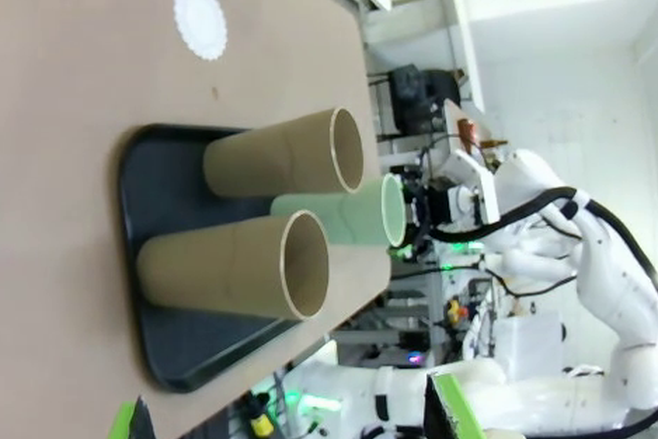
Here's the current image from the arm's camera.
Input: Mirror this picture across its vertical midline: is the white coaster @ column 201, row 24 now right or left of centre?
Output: right
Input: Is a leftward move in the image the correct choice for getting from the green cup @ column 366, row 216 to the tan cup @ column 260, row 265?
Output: yes
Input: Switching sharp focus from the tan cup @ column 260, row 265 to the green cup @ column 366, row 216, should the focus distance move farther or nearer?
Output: farther
